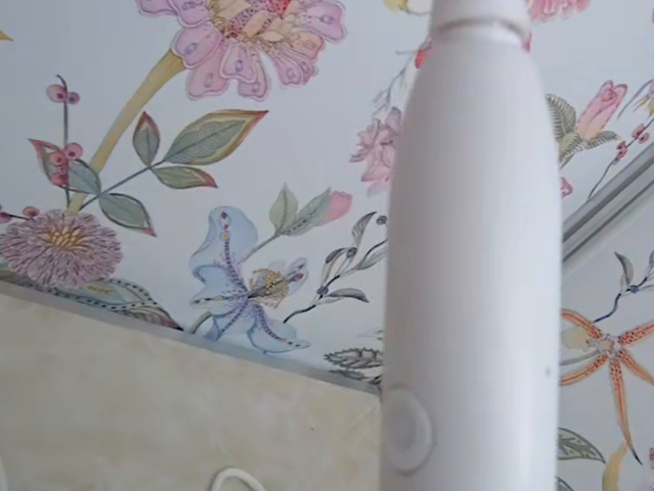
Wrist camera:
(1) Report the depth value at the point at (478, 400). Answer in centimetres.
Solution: 7.4 cm
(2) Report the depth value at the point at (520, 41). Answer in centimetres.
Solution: 8.0 cm
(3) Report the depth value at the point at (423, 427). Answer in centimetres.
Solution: 7.6 cm
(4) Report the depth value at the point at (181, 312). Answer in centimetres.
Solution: 70.3 cm
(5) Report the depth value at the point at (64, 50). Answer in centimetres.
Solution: 49.3 cm
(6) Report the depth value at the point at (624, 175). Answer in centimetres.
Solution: 75.8 cm
